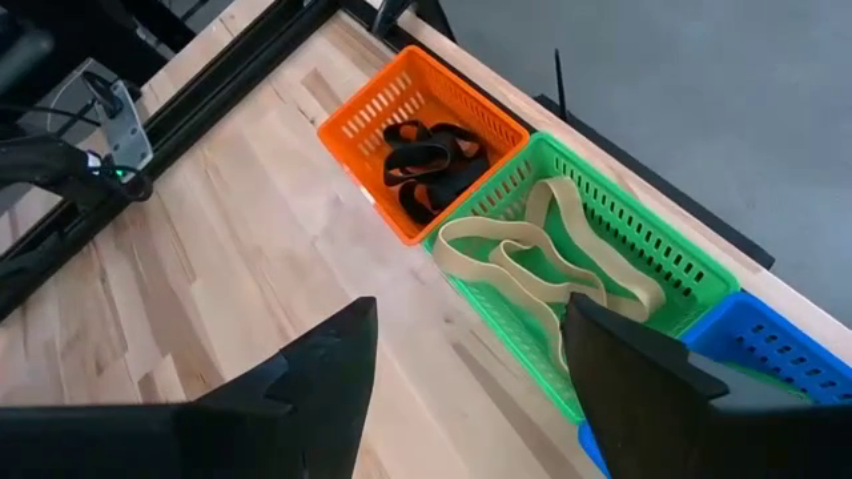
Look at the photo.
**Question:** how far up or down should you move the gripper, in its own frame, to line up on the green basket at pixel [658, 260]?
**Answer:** Down 4.9 cm

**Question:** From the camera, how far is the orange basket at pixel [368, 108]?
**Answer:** 37.7 cm

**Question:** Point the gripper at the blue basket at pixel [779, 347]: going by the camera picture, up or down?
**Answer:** Down

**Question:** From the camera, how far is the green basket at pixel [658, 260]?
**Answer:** 26.7 cm

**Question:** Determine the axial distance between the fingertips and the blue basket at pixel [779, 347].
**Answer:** 8.8 cm

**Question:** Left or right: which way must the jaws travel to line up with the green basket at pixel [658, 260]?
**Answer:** Right

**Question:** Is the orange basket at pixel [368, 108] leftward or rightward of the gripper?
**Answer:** Left

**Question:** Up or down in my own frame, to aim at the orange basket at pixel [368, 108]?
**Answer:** Up

